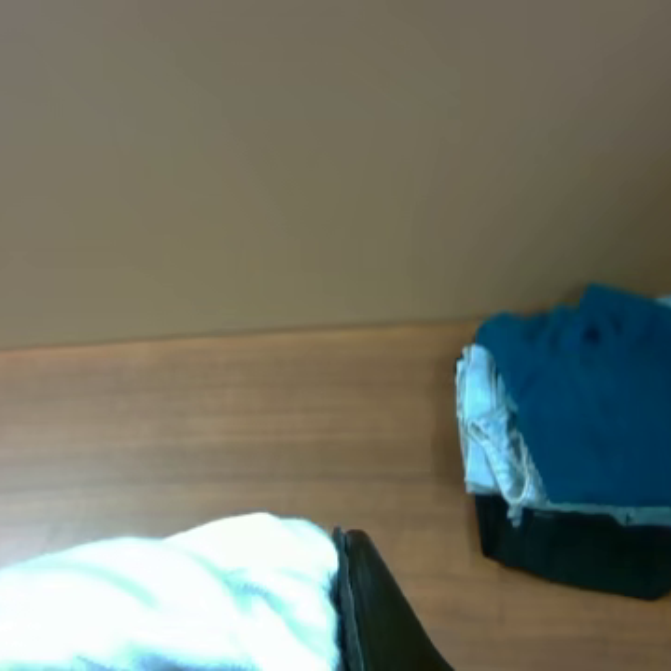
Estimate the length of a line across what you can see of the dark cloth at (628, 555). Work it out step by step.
Real span ≈ 5.9 cm
Edge pixels: (625, 595), (632, 526)
Span in the image = √((632 - 625)² + (595 - 526)²) = 69 px
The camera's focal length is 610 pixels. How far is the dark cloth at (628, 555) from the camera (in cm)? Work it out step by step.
Distance from the camera = focal length · real span / span in the image = 610 · 5.9 / 69 = 52.2 cm
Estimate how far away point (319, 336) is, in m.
0.808
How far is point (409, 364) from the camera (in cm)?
74.9
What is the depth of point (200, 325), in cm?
82.8
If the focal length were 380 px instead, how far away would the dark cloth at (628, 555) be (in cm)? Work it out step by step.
Distance from the camera = focal length · real span / span in the image = 380 · 5.9 / 69 = 32.5 cm
